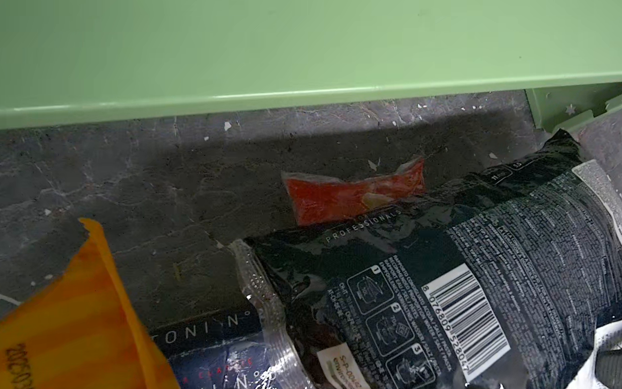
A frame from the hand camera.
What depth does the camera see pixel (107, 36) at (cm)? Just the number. 11.4
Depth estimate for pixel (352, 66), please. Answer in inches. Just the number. 5.2
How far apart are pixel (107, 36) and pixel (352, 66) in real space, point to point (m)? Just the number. 0.080
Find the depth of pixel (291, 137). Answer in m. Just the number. 0.257
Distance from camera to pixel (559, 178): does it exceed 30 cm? No.
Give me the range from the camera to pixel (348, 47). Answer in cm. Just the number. 13.4
